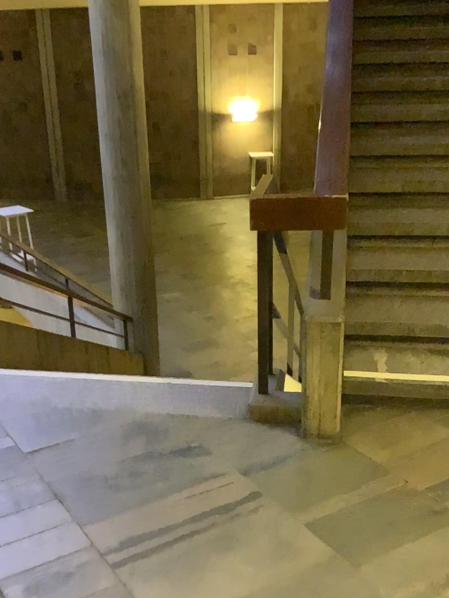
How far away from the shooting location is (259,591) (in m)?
2.04

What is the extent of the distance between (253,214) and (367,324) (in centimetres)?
99

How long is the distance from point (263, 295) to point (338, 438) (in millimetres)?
618

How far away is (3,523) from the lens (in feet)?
7.67

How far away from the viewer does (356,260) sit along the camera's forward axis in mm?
3761

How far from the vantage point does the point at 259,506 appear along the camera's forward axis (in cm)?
243

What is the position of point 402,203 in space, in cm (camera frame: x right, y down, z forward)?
(93, -50, 401)

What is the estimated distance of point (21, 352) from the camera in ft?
13.3

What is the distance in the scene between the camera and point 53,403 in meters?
3.16

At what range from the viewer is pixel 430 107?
4639mm

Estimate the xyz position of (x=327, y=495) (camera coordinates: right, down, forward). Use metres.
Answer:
(0.34, 0.65, 2.48)

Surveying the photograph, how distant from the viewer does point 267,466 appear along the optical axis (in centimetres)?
266

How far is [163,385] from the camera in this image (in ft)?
10.9

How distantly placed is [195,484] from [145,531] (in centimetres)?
30

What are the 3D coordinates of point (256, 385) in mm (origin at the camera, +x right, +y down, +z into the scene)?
(131, 355, 3088)
